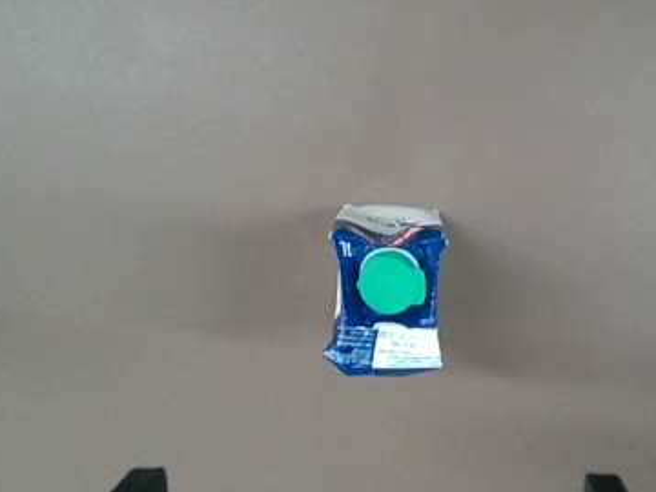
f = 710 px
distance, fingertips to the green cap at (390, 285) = 19.5 cm
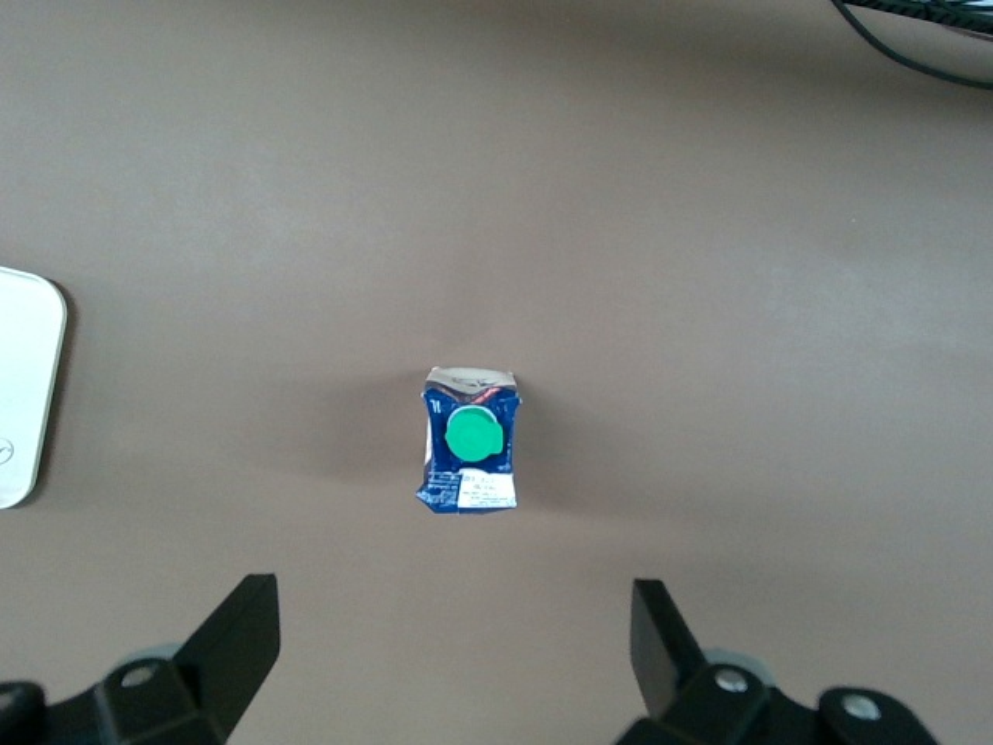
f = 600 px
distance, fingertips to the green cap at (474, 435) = 19.8 cm
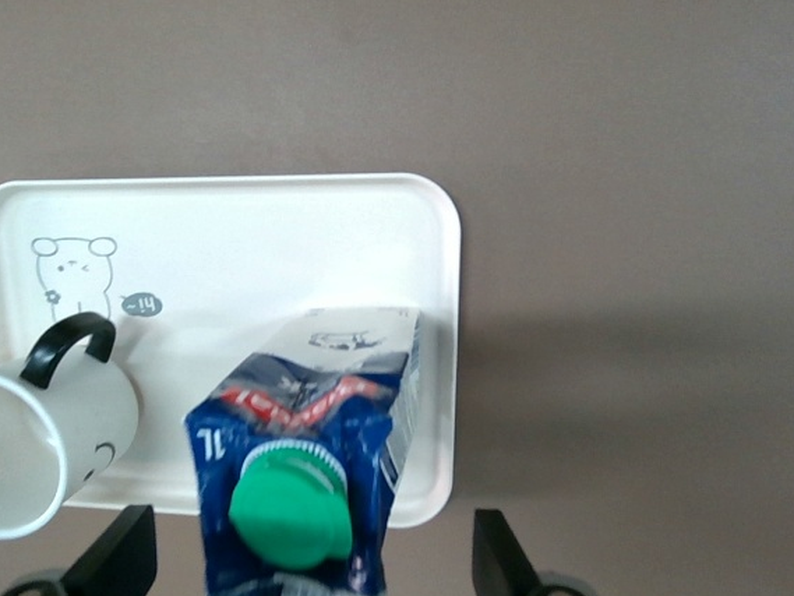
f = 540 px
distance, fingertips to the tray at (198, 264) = 22.8 cm
